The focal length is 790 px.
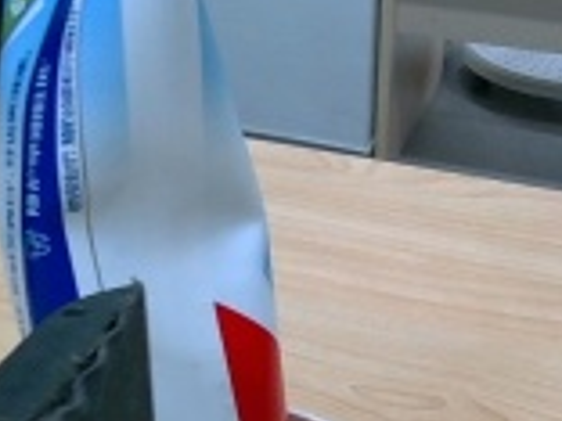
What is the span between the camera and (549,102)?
6.631ft

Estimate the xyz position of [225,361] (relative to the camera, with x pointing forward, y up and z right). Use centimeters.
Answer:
(13.6, -2.7, -1.0)

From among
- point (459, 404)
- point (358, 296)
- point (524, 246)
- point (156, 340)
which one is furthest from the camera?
point (524, 246)

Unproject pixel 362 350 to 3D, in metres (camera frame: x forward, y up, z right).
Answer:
(0.321, -0.059, 0.034)

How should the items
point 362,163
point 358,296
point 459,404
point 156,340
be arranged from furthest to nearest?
point 362,163 > point 358,296 > point 459,404 > point 156,340

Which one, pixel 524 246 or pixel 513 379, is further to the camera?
pixel 524 246

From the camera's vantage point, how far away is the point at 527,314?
337 mm

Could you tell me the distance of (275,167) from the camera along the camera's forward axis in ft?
1.511

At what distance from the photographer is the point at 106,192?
0.127m

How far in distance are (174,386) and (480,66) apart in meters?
1.984

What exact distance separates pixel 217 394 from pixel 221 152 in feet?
0.136

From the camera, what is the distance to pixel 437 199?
0.425 m

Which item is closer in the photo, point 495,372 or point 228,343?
point 228,343

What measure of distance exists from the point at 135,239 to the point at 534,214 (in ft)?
1.062

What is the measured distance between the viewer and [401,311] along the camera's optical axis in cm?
34.2

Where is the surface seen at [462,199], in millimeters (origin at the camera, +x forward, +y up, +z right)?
(424, 6, 100)

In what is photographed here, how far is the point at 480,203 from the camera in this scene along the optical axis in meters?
0.421

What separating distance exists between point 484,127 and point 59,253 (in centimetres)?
186.3

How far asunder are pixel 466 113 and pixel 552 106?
0.231 m

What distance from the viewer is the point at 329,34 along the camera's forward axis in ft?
5.118

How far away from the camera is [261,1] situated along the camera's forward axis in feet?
5.174

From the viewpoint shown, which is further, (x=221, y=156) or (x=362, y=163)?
(x=362, y=163)
